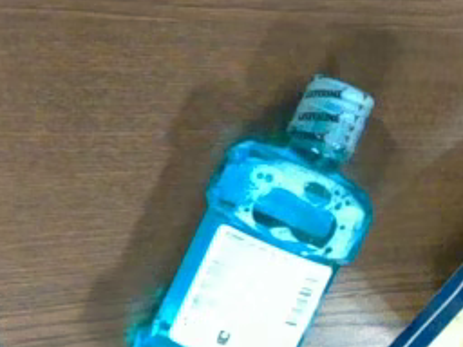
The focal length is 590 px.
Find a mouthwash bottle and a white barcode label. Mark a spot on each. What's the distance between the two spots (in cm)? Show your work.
Mouthwash bottle: at (286, 221), depth: about 26.0 cm
White barcode label: at (257, 290), depth: about 26.0 cm
Difference across the image: about 3.3 cm
Depth difference = 26.0 - 26.0 = 0.0 cm
Straight-line distance = sqrt(difference across the image^2 + depth difference^2) = sqrt(3.3^2 + 0.0^2) = 3.3 cm
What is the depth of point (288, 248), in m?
0.261
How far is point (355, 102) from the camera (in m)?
0.261
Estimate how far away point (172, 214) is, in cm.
28.4
